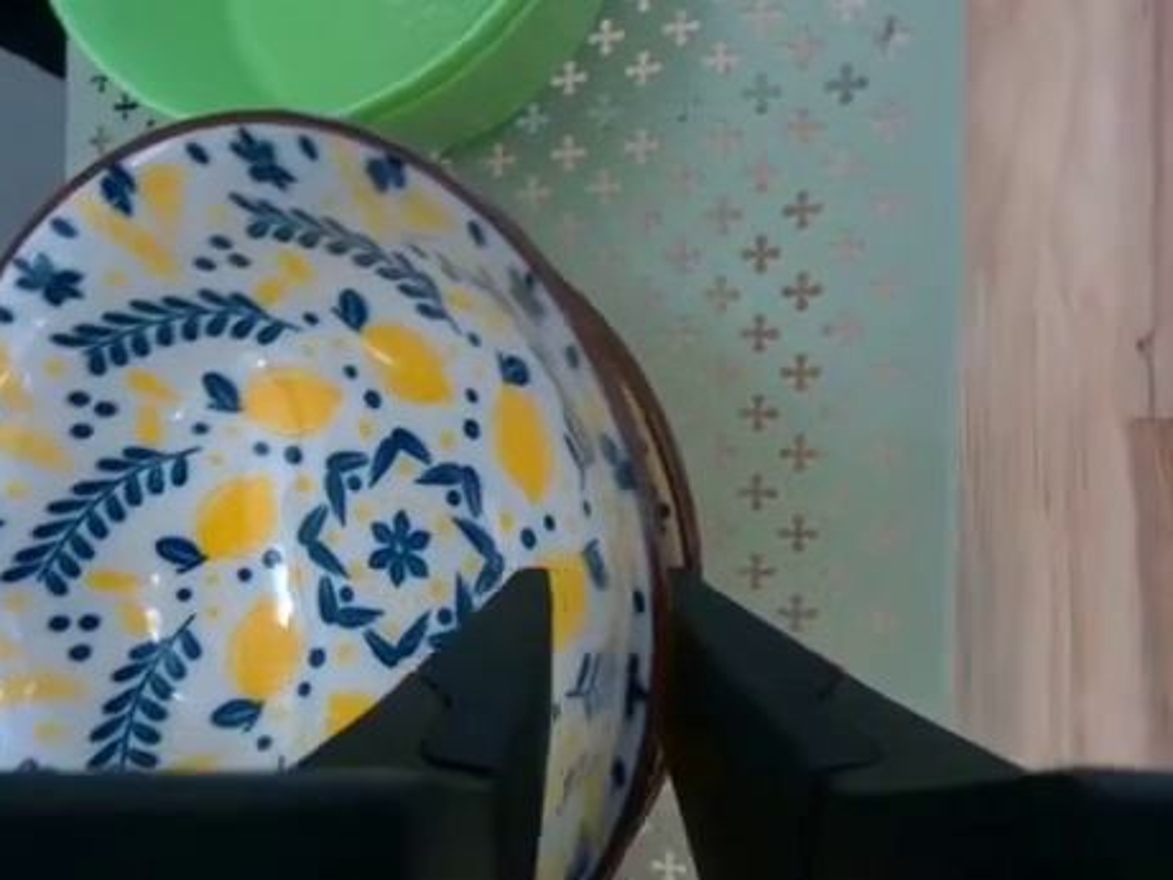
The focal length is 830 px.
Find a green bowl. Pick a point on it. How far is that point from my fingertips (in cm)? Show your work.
Where the fingertips would meet: pixel (605, 611), depth ≈ 11.0 cm
Green bowl: pixel (304, 54), depth ≈ 18.3 cm
Forward = object depth - fingertip depth = 18.3 - 11.0 = 7.3 cm
Right of the fingertips ≈ -6.0 cm
Down from the fingertips ≈ -11.1 cm
Straight-line distance = sqrt(forward^2 + right^2 + down^2) = sqrt(7.3^2 + (-6.0)^2 + (-11.1)^2) = 14.6 cm
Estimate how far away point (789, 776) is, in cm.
6.2
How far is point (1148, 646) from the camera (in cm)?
25.9
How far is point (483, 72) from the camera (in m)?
0.146
